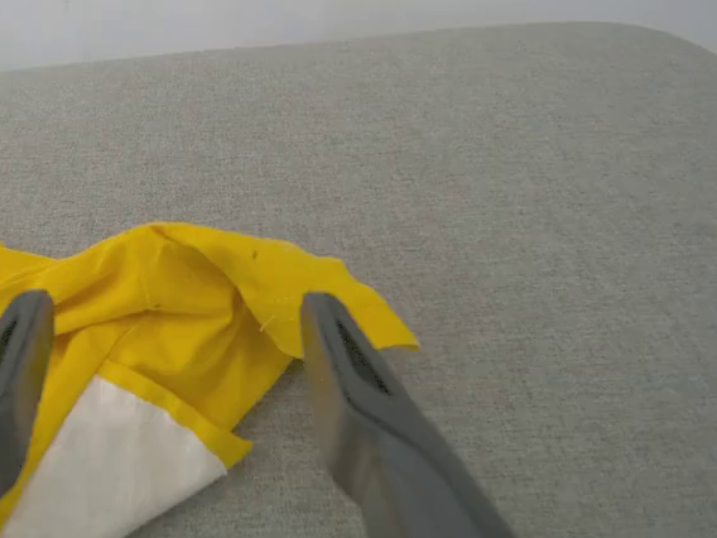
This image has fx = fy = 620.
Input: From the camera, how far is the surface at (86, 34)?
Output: 51 centimetres
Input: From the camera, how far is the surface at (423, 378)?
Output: 22 centimetres
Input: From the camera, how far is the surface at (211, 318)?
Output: 19 centimetres
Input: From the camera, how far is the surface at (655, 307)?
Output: 26 centimetres
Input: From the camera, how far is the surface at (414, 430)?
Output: 9 centimetres
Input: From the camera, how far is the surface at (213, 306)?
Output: 19 centimetres
